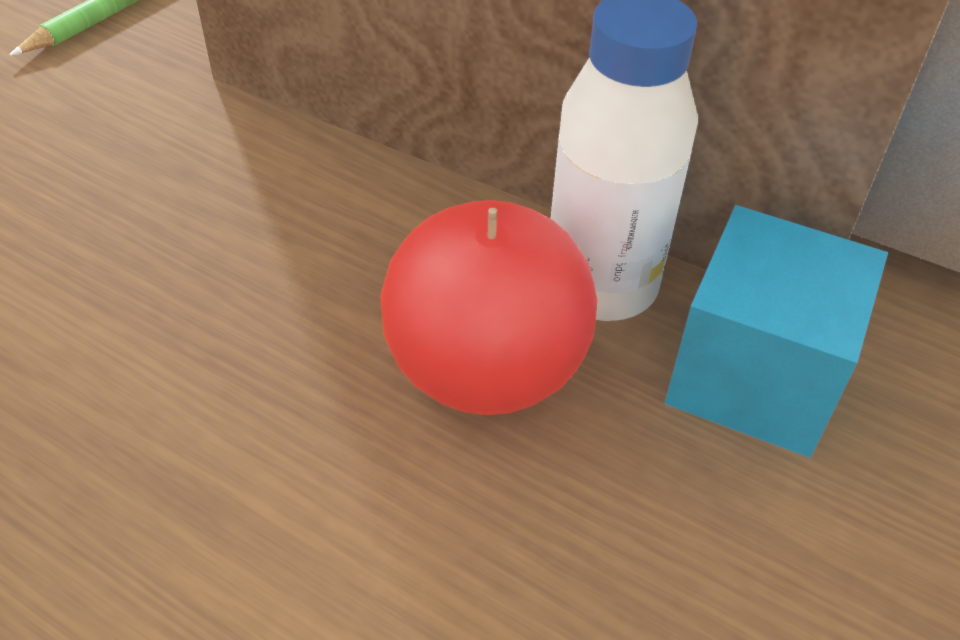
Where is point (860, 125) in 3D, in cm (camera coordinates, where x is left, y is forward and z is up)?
(-11.6, 30.7, 6.0)

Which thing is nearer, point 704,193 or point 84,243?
point 704,193

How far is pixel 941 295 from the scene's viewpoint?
0.373 meters

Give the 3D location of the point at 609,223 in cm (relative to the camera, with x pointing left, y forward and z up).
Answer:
(-4.2, 32.5, 3.1)

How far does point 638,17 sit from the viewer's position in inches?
11.51

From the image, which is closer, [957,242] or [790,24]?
[790,24]

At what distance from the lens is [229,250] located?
0.380m

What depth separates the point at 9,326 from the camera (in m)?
0.354

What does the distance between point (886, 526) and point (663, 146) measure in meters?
0.135

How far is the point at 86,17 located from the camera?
0.467 meters

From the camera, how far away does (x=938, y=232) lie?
351 millimetres

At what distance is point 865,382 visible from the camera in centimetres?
34.5

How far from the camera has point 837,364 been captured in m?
0.291

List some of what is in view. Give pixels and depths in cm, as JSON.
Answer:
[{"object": "block", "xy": [775, 329], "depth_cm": 29.5}]

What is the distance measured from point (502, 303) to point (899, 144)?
152 millimetres

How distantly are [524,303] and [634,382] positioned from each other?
0.072 meters

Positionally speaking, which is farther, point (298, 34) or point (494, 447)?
point (298, 34)

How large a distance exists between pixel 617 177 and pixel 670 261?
0.262ft
